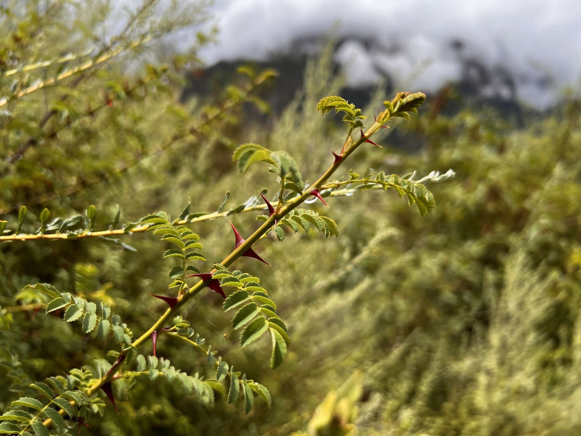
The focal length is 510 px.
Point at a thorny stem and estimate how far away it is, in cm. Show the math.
Position in the image: (234, 255)
Opposite edges: (46, 424), (387, 115)
Apparent span = √((387 − 46)² + (424 − 115)²) = 460 px
Real span ≈ 17.0 cm
Distance = focal length × real span / apparent span = 510 × 17.0 / 460 = 18.8 cm
